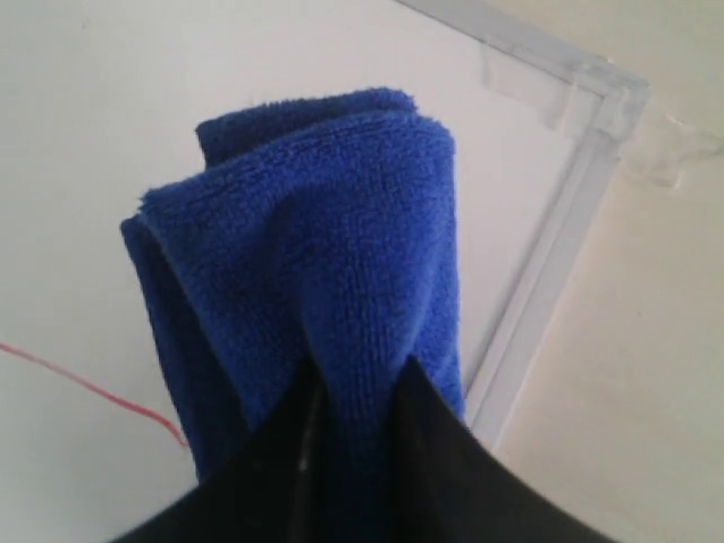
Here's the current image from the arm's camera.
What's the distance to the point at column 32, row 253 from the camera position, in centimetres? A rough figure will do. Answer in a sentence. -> The camera is separated from the point at column 32, row 253 by 20 centimeters.
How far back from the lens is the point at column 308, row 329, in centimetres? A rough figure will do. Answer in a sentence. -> The point at column 308, row 329 is at a depth of 10 centimeters.
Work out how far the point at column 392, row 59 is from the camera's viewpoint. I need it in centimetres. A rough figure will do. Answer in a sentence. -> Measured from the camera, the point at column 392, row 59 is 21 centimeters away.
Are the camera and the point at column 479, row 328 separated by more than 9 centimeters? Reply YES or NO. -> YES
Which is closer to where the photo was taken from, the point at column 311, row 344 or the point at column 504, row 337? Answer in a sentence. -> Of the point at column 311, row 344 and the point at column 504, row 337, the camera is closer to the point at column 311, row 344.
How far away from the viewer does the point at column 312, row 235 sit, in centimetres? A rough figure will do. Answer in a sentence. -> The depth of the point at column 312, row 235 is 10 centimeters.
